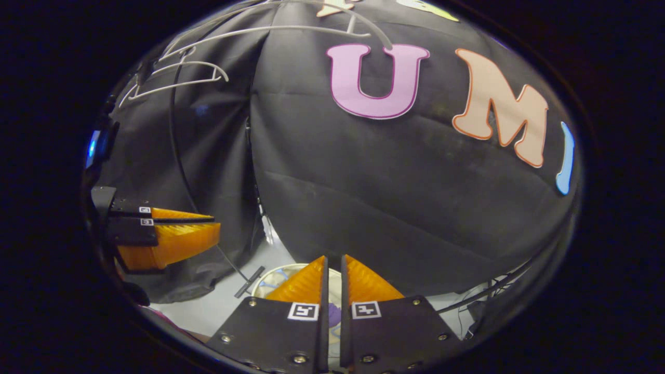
Question: Taking the surface at column 452, row 168 as the reference, how far behind it is the surface at column 353, row 211 in depth?
Answer: Around 22 centimetres.

Question: Please estimate how far the surface at column 452, row 168 lies from the surface at column 236, row 207.
Answer: Around 91 centimetres.

Question: Does the surface at column 236, row 207 or the surface at column 425, row 195 sit farther from the camera?
Answer: The surface at column 236, row 207.

Question: Please determine how far apart the surface at column 214, row 268 and the surface at column 353, row 211 are.
Answer: Around 97 centimetres.

Question: What is the distance between the surface at column 461, row 255 and the surface at column 348, row 67, measured point to point?
Answer: Around 77 centimetres.

Question: does the surface at column 348, row 67 sit closer to the lens than the surface at column 461, row 255 does
Answer: Yes.

Question: Where along the depth axis is the surface at column 214, row 268, counting from the camera?
Answer: Around 74 centimetres.

